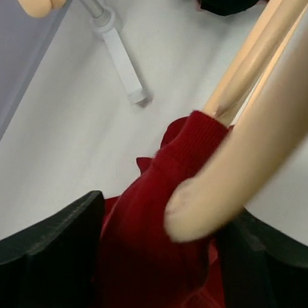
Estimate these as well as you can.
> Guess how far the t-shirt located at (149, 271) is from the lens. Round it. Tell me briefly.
Approximately 4 inches.
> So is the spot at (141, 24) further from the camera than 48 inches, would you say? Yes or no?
no
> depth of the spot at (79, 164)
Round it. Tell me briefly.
23 inches or so.
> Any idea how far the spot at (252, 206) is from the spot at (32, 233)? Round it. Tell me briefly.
It's about 17 inches.
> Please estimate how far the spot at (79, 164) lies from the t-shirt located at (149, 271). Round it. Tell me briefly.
~19 inches
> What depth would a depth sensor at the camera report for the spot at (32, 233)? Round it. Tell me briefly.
Maybe 4 inches.
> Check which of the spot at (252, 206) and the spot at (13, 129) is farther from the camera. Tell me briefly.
I'd go with the spot at (13, 129).
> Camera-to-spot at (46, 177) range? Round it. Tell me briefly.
That's 24 inches.
